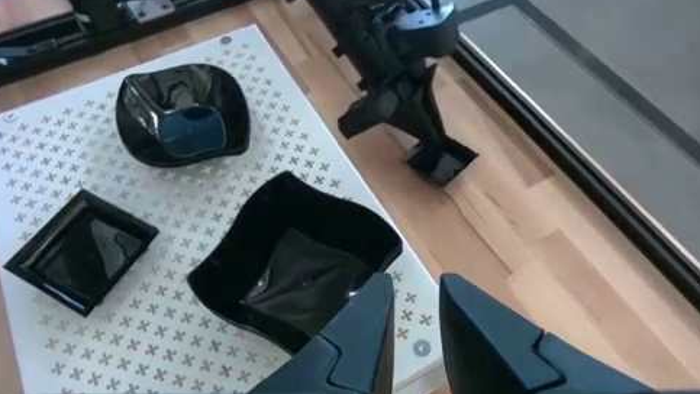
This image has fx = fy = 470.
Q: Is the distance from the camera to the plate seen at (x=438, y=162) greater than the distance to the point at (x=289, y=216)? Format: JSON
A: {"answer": true}
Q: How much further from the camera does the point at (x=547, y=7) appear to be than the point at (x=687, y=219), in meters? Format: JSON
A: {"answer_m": 0.58}
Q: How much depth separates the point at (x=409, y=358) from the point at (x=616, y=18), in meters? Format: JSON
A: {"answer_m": 1.69}
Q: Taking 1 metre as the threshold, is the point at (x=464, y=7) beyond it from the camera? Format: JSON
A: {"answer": true}
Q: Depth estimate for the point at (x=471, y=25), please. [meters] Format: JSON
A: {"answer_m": 1.94}
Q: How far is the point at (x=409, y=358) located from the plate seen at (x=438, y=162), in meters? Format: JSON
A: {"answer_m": 0.28}
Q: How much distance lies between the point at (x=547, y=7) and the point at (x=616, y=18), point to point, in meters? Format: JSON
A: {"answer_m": 0.29}
